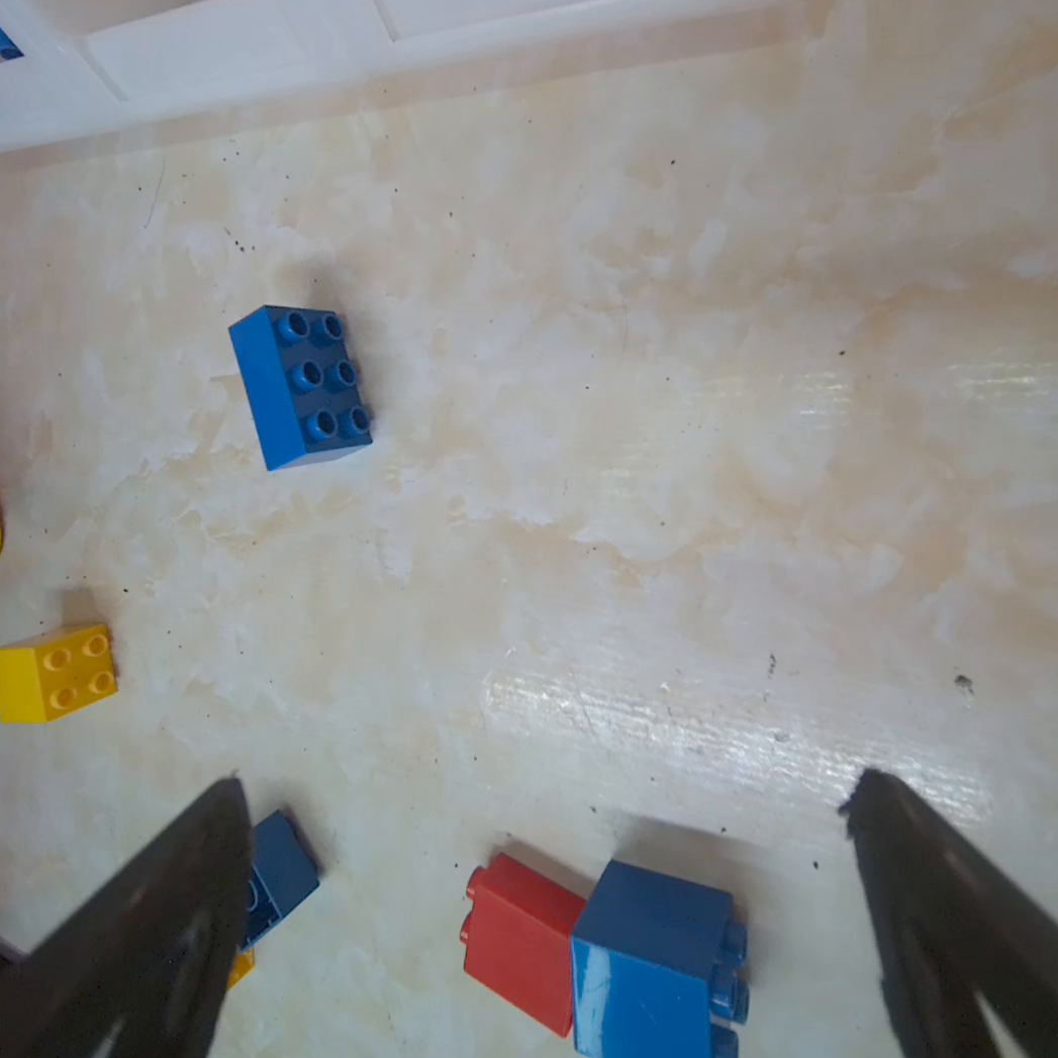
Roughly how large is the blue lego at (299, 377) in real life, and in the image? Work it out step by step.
True size ≈ 4.9 cm
Edge pixels: (281, 307), (322, 461)
Size in pixels = √((322 - 281)² + (461 - 307)²) = 159 px
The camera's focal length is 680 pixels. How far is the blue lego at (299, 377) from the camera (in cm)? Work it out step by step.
Distance from the camera = focal length · true size / size in pixels = 680 · 4.9 / 159 = 21.0 cm
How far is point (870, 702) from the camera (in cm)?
17.7
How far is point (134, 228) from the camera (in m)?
0.295
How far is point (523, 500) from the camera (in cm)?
21.9
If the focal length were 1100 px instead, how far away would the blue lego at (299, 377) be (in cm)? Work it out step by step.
Distance from the camera = focal length · true size / size in pixels = 1100 · 4.9 / 159 = 33.9 cm
